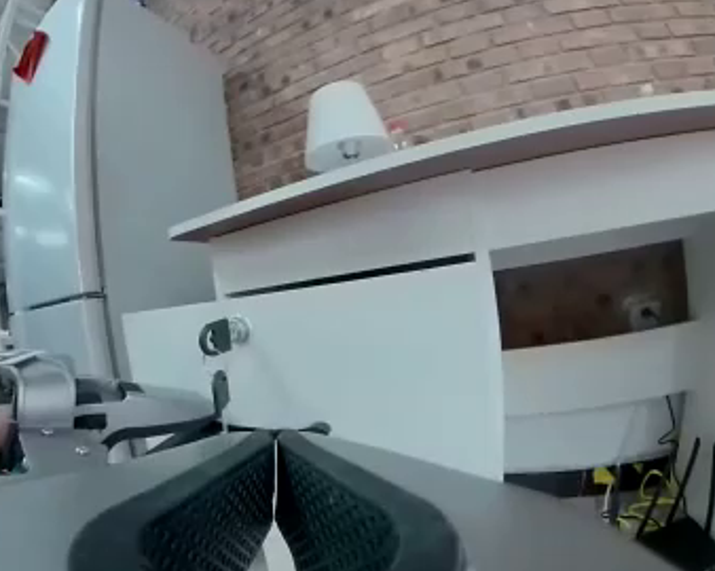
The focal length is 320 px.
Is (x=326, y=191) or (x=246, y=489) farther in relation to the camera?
(x=326, y=191)

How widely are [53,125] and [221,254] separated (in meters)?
0.527

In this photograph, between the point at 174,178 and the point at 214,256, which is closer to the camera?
the point at 214,256

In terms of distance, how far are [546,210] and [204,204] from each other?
77.0cm

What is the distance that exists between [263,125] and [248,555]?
110.1 cm

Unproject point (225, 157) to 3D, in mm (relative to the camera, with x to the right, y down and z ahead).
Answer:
(-396, -402, 888)

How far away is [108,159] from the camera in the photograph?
0.486 m

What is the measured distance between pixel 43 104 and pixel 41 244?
1.127ft

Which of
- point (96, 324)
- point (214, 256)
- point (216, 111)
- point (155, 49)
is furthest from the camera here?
point (216, 111)

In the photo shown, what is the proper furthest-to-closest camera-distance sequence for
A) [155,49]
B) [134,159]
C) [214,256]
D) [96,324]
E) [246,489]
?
[155,49] → [134,159] → [96,324] → [214,256] → [246,489]

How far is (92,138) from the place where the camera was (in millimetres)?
446

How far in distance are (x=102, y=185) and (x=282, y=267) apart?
1.460 feet

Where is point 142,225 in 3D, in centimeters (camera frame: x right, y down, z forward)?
(-44.6, -12.9, 56.5)

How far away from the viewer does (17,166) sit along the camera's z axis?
1.610 ft

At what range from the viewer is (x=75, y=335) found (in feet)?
1.408

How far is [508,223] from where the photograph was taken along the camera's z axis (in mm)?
303

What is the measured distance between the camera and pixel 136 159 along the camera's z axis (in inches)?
21.83

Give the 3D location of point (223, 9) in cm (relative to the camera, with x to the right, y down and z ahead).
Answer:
(-47.2, -111.8, 95.5)

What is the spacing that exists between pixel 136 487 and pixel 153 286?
0.648 m

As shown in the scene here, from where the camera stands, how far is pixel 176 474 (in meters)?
0.063

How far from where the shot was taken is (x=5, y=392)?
88 mm

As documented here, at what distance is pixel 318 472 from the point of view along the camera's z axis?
79 mm
